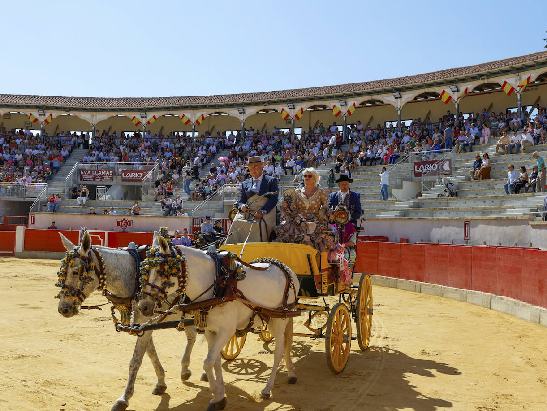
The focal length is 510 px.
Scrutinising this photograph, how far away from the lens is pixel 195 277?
438 centimetres

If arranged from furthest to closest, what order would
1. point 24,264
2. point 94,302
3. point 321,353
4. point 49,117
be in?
1. point 49,117
2. point 24,264
3. point 94,302
4. point 321,353

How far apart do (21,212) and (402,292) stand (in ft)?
71.1

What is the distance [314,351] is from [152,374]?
7.72ft

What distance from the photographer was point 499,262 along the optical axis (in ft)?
36.6

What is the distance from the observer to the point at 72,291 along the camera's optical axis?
13.7ft

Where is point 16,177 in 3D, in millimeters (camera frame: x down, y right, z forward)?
(-1588, -14319, 28247)

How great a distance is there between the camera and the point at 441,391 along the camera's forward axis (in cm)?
524

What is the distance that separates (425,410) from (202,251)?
8.21ft

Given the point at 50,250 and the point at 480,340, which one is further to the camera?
the point at 50,250

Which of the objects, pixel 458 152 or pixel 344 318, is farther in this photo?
pixel 458 152

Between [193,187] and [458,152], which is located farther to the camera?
[193,187]

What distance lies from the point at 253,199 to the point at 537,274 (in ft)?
20.0

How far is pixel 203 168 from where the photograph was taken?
29.7 metres

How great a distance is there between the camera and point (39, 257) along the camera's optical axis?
859 inches

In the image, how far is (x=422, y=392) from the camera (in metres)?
5.21

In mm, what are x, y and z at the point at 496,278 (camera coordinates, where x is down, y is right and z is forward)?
(1617, 4956, 11310)

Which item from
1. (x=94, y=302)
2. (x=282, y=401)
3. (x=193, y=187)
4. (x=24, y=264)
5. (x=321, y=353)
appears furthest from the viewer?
(x=193, y=187)

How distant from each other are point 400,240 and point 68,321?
1203cm

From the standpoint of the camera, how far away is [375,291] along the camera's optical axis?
558 inches

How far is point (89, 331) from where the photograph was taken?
816 cm

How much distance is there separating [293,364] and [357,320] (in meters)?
1.08

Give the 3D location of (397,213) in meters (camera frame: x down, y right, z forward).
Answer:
(0.30, 4.54, 18.67)
